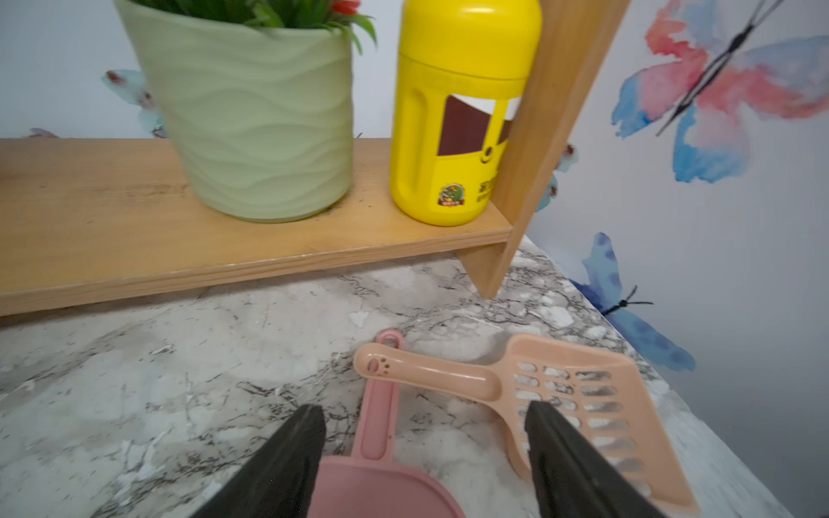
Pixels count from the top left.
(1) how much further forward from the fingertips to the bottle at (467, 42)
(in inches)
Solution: About 3.9 in along the axis.
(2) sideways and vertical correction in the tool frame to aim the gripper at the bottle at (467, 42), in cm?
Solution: Move the gripper 2.2 cm to the right and 11.1 cm up.
